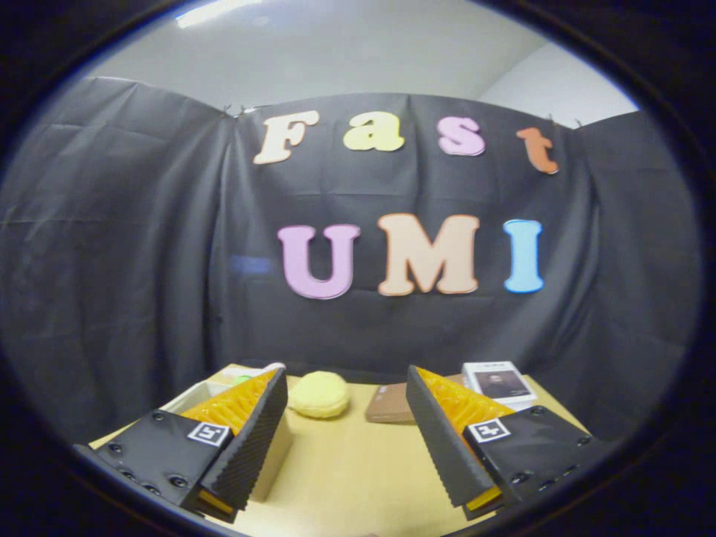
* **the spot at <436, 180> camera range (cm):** 84.2
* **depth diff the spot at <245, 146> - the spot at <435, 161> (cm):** 12.8
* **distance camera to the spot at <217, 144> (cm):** 90.8
